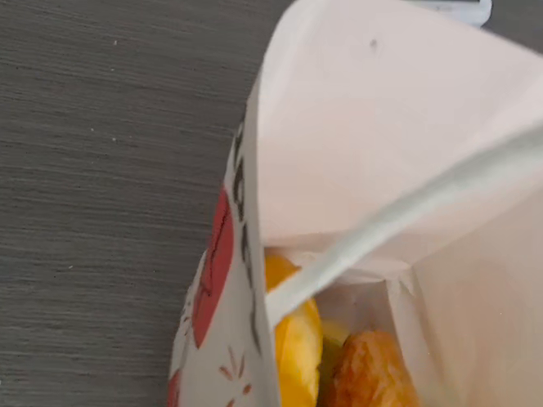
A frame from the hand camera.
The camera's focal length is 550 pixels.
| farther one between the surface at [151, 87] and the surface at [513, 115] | surface at [151, 87] |
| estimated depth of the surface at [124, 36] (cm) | 40 |
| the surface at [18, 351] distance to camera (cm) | 31 |
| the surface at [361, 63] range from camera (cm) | 15 |
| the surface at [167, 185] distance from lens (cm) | 37 |
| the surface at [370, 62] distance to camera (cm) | 15 |
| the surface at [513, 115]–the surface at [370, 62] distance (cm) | 6 |
